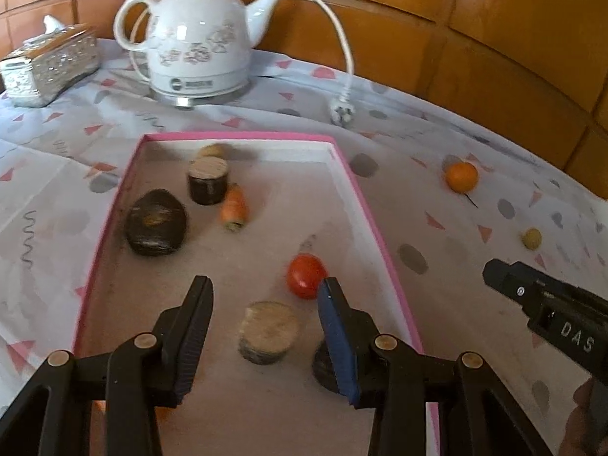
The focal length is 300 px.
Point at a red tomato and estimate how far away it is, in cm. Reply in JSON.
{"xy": [304, 274], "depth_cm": 17.5}
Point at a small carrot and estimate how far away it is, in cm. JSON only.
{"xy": [233, 207], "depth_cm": 21.7}
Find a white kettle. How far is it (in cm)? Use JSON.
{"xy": [197, 39], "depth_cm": 31.4}
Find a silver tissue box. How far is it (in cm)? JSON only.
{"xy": [48, 64], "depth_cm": 34.8}
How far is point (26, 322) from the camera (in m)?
0.146
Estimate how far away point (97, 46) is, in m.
0.441
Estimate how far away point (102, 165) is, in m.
0.271
